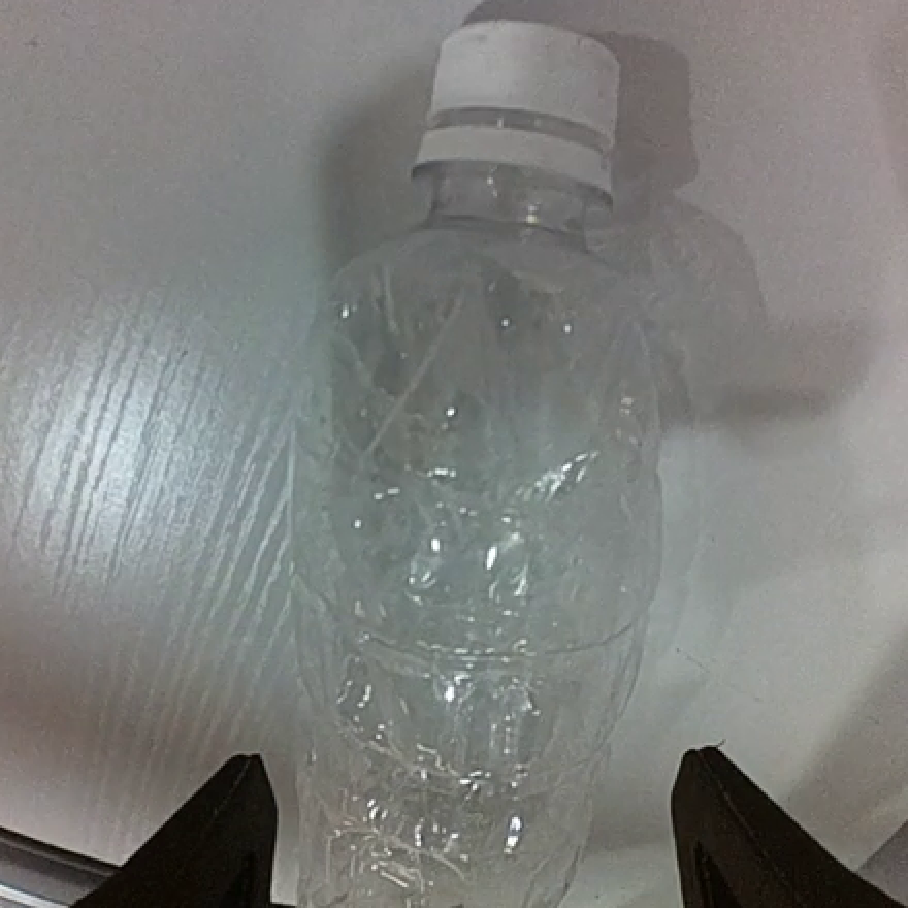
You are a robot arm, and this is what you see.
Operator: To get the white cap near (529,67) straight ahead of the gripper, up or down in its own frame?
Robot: up
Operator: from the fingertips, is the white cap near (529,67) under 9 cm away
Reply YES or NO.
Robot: NO
